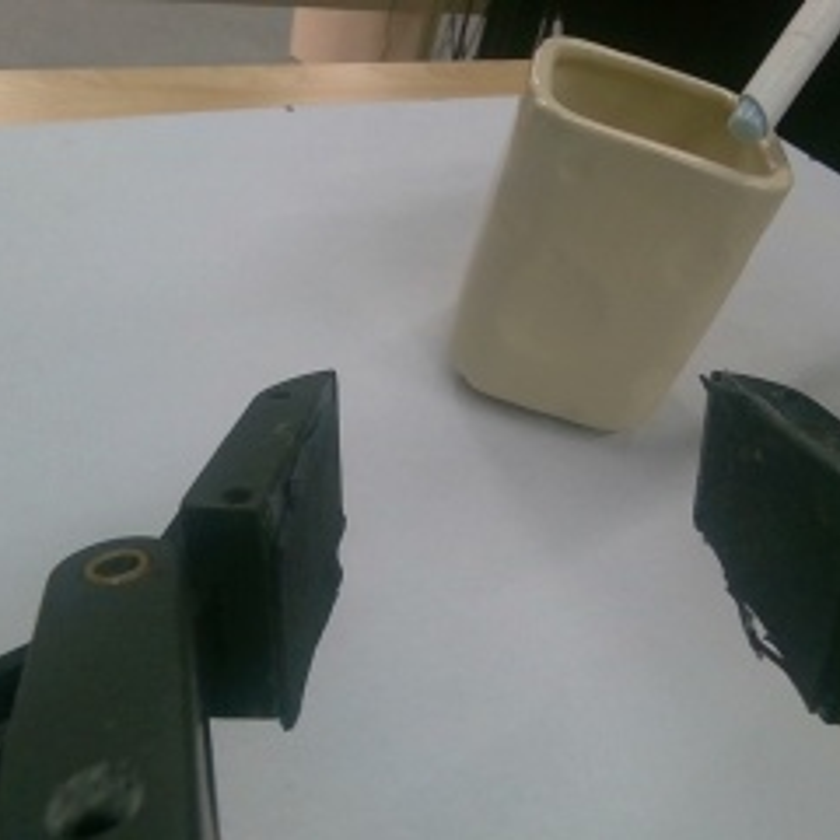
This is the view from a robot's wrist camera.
What is the real-world size of the cup at its longest? I need it in cm. Answer in a sentence. It's about 12.5 centimeters long.
I'd like to know the distance between the white stick seen at x=775, y=71 and the cup seen at x=638, y=201. I need it in cm. Tell me briefly. Somewhere around 8.0 centimeters.
Would the cup make it through a 10 centimeters-wide passage? (Y/N) Y
